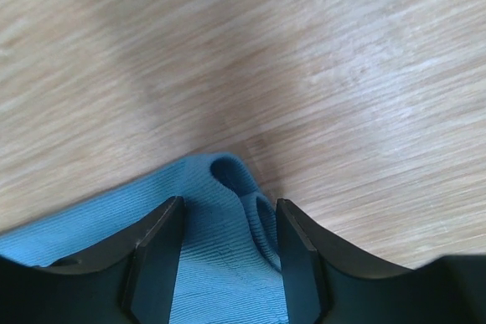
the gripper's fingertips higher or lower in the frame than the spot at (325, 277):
higher
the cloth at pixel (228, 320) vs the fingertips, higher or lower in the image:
lower
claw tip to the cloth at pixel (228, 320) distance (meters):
0.07
